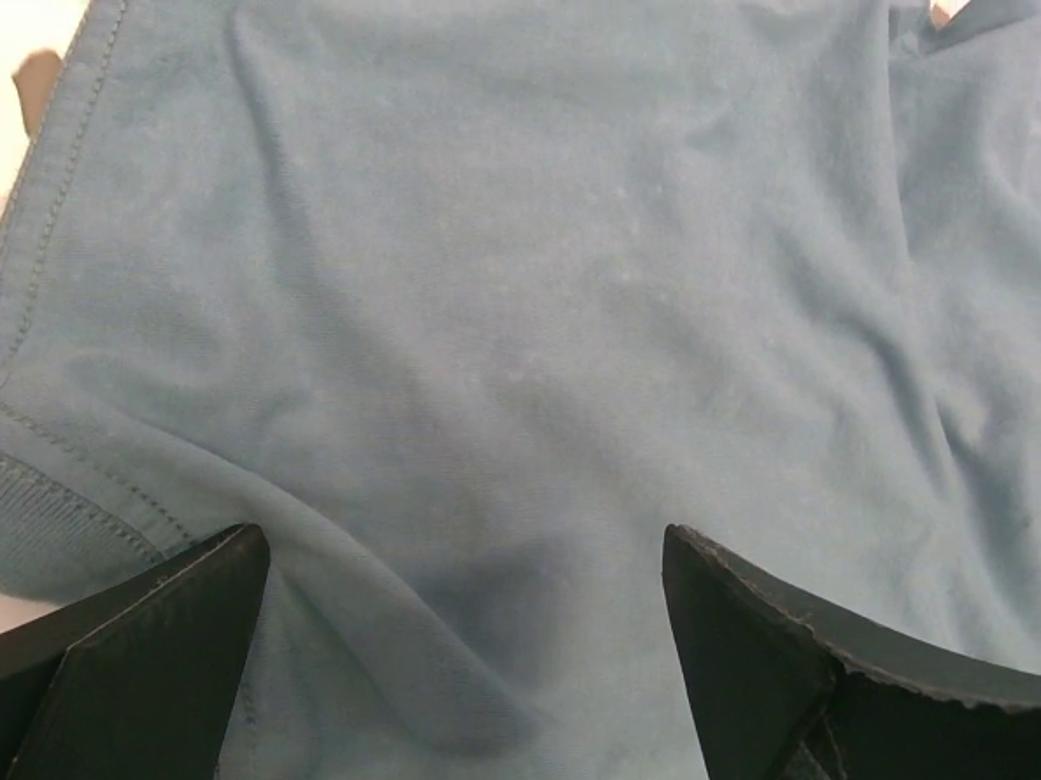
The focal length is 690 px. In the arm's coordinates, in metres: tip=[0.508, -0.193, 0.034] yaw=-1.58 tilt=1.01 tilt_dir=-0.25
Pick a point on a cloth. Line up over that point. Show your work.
Cloth: at (465, 293)
Spot straight below the gripper: (436, 536)
Error right in the picture ≈ 0.006 m
Error up in the picture ≈ 0.060 m
Picture right, in the arm's axes = (cos(yaw), sin(yaw)) = (cos(-1.58), sin(-1.58)) = (-0.009, -1.000)
Picture up, in the arm's axes = (-sin(yaw), cos(yaw)) = (1.000, -0.009)
Move = error right × picture right + error up × picture up = 0.006 × (-0.009, -1.000) + 0.060 × (1.000, -0.009) = (0.060, -0.007) m
Target = tip + move = (0.508, -0.193) + (0.060, -0.007) = (0.568, -0.200) m
Distance to move = √(0.060² + (-0.007)²) = 0.060 m
Lined up to begin with (within 0.02 m)? 0.060 ≥ 0.02, so no
